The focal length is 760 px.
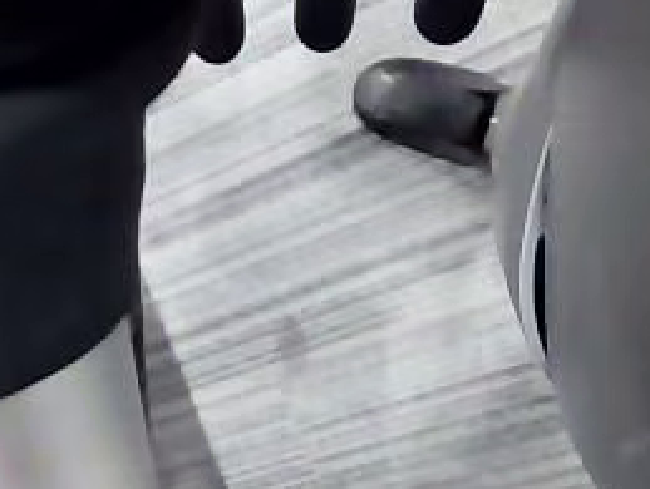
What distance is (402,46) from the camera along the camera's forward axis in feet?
1.966

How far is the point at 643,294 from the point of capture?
0.407 feet

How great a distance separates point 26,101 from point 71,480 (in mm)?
48

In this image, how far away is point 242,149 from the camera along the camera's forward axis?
657mm

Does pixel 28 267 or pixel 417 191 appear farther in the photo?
pixel 417 191

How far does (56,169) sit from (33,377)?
24 mm

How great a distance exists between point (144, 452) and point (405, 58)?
1.736 ft

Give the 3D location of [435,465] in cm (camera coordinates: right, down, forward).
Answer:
(8.9, 17.7, 66.2)

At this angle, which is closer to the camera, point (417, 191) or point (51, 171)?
point (51, 171)

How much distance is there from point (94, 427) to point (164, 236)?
0.616m

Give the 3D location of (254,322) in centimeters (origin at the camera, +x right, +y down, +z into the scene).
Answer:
(-6.3, 6.6, 68.5)

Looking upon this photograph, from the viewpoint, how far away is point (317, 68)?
2.045 feet

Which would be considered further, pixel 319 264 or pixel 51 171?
pixel 319 264

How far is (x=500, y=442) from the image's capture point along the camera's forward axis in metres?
0.643

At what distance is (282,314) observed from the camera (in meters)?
0.676

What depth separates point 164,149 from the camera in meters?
0.678

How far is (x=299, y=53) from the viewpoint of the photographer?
62.5 centimetres

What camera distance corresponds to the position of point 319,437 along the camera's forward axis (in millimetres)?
688

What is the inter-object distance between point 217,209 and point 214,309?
9.0 centimetres

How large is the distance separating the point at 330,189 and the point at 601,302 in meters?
0.506

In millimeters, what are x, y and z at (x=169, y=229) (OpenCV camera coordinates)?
(-142, -15, 691)
